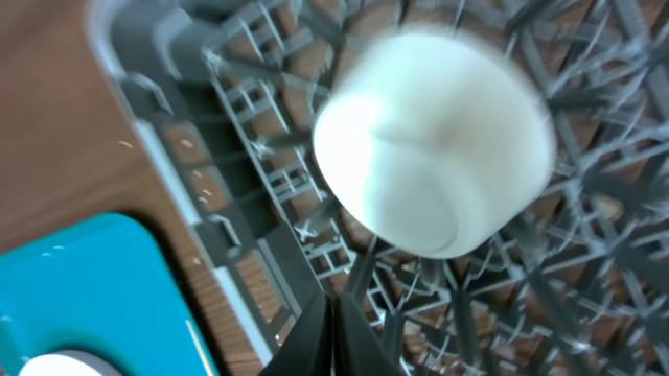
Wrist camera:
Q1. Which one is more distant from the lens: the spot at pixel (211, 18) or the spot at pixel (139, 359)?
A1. The spot at pixel (139, 359) is the farther one.

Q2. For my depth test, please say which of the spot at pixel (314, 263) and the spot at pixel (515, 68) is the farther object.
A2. The spot at pixel (314, 263), I'd say.

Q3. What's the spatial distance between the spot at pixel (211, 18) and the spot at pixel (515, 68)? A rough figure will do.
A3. It comes to 21 centimeters.

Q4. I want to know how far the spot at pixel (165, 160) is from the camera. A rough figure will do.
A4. 20 centimeters, roughly.

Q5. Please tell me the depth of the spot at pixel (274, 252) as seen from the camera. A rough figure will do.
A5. Depth: 24 centimeters.

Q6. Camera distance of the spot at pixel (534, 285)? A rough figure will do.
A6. About 24 centimeters.

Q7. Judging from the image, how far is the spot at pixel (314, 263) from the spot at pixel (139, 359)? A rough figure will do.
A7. The distance is about 25 centimeters.

